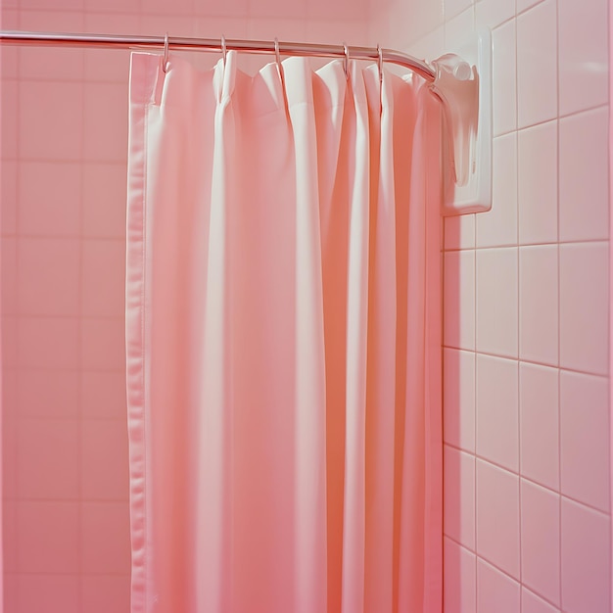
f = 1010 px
nearer of the shower curtain hook @ (380, 63) and the ceramic tile @ (585, 438) ... The ceramic tile.
length of the ceramic tile @ (585, 438) ... 126 mm.
depth of the rod mounting bracket @ (467, 125) ... 1169 mm.
distance from the ceramic tile @ (585, 438) to the rod mounting bracket @ (467, 125) ... 392 mm.
the rod mounting bracket @ (467, 125) longest visible dimension ... 210 mm.
